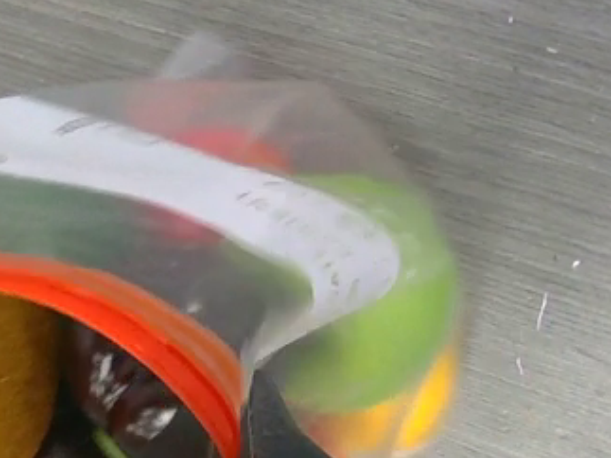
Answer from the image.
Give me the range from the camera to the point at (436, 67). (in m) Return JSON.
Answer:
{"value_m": 0.336}
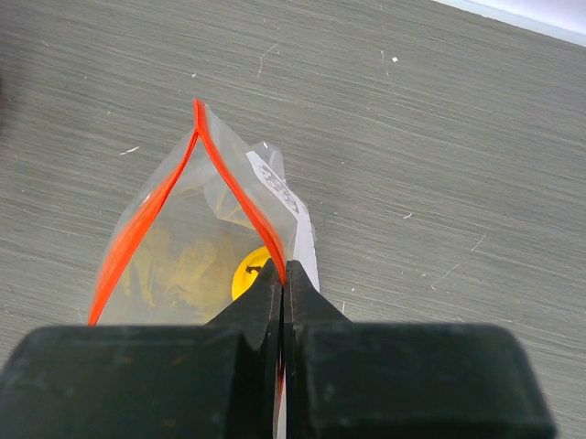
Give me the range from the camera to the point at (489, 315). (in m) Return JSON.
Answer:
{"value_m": 0.421}
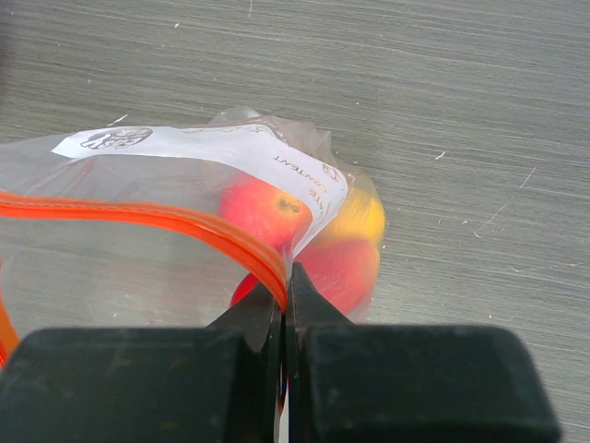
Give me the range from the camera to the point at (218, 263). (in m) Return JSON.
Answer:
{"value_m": 0.363}
